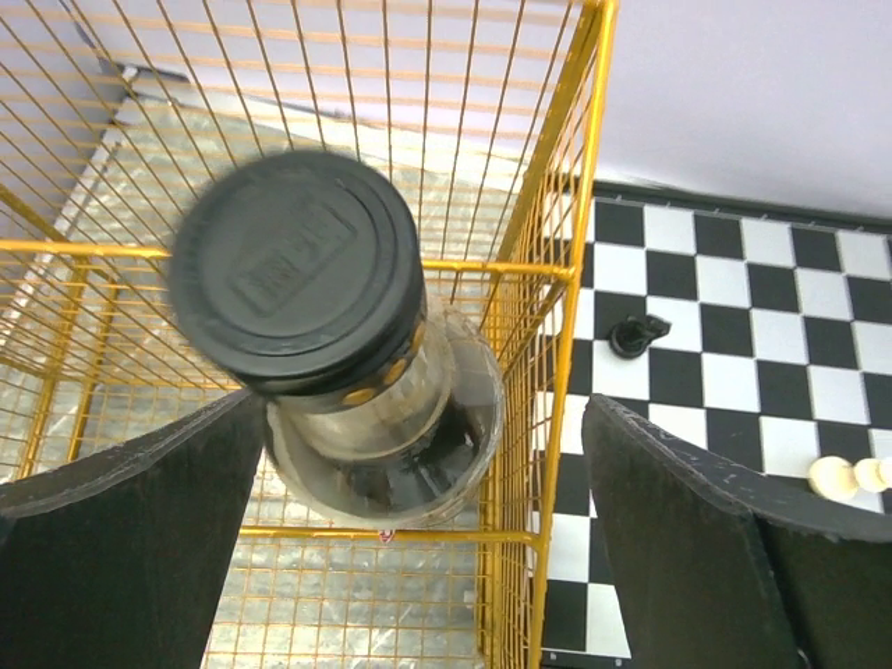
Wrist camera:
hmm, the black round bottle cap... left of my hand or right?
Pretty sure it's left.
